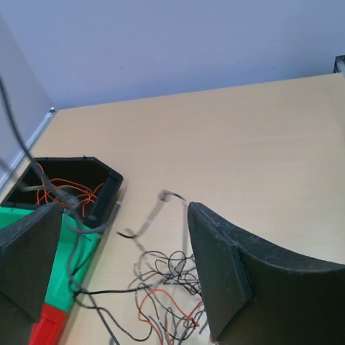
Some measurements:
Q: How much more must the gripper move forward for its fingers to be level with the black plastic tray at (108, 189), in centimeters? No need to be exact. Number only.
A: 21
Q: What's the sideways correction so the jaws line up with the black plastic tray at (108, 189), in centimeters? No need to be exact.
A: 4 to the left
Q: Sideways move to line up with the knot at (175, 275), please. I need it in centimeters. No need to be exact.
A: 6 to the right
